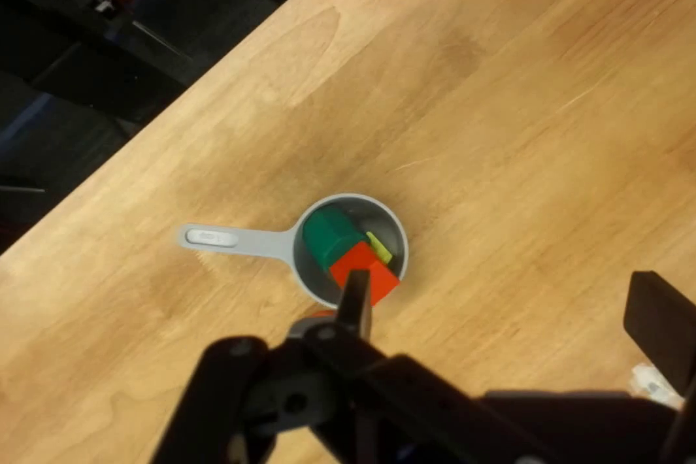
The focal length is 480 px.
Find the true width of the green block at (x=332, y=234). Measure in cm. ~3.6 cm.
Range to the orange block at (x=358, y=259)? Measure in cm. ~32.6 cm.
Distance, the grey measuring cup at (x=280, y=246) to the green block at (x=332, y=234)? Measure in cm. ~4.3 cm.
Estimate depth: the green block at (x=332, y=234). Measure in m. ~0.335 m.
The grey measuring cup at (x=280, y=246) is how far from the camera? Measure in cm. ~34.8 cm.
